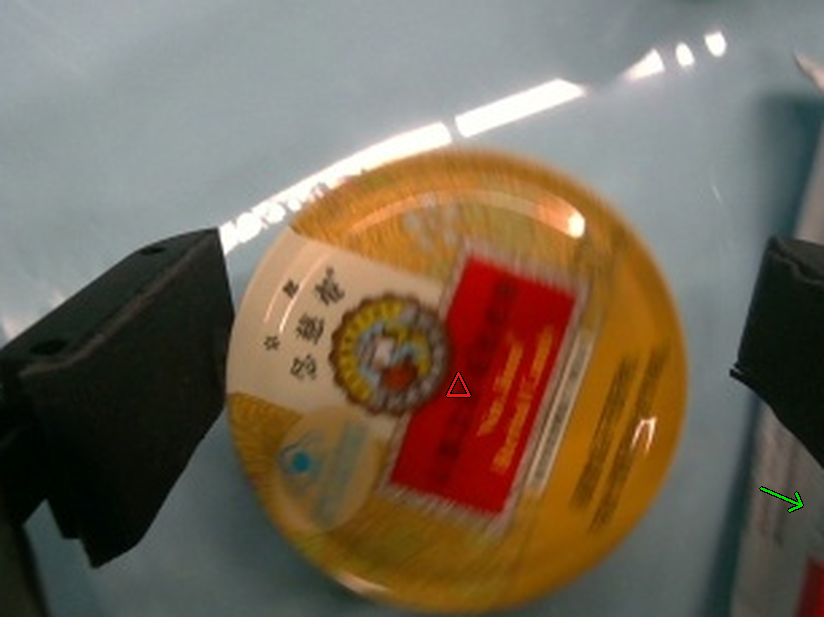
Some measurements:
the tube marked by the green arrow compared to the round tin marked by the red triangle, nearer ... The round tin
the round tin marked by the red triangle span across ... 0.063 m
